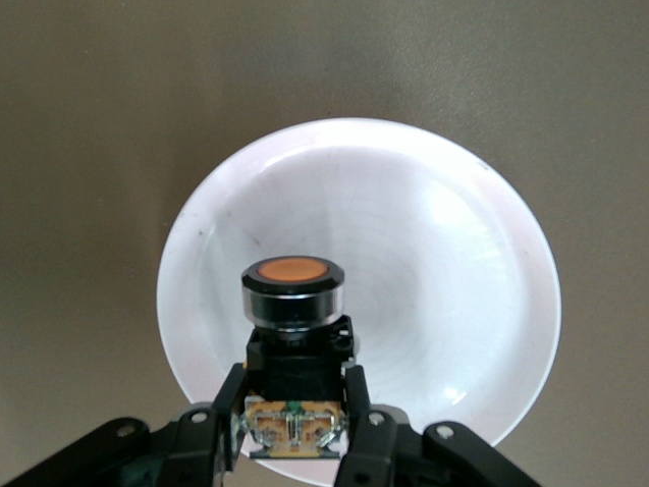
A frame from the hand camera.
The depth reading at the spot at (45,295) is twenty-two centimetres.
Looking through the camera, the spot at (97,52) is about eighteen centimetres away.
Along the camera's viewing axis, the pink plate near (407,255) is nineteen centimetres out.
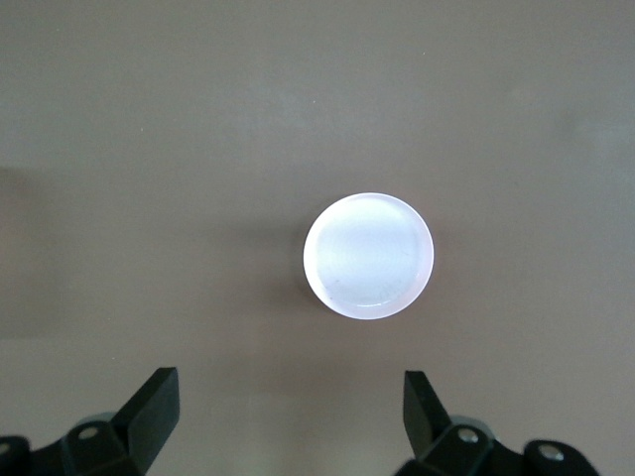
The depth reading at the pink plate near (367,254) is fifty-six centimetres.
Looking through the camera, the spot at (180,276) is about fifty-seven centimetres away.
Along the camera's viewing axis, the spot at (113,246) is fifty-six centimetres out.
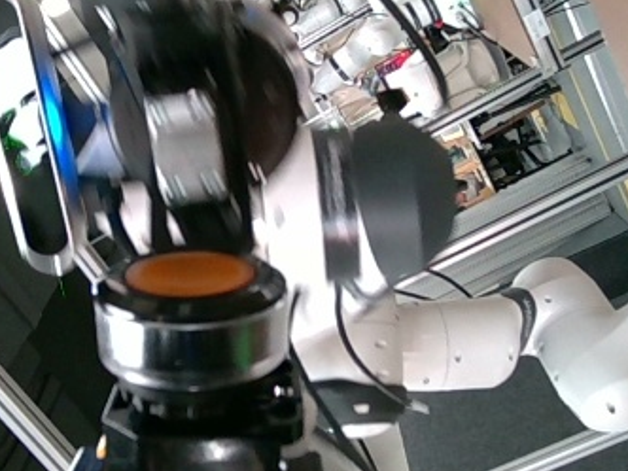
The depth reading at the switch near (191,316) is thirteen centimetres.
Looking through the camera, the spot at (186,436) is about thirteen centimetres away.
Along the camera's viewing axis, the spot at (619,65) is one hundred forty-five centimetres out.
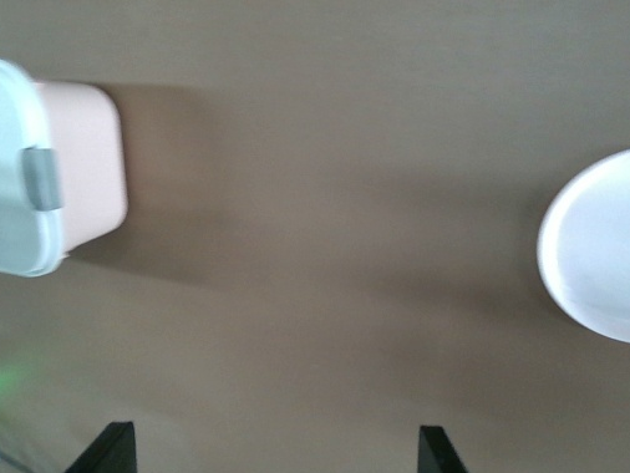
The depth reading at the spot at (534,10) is forty-four centimetres.
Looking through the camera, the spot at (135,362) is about seventy-four centimetres away.
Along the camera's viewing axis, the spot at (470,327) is fifty-three centimetres out.
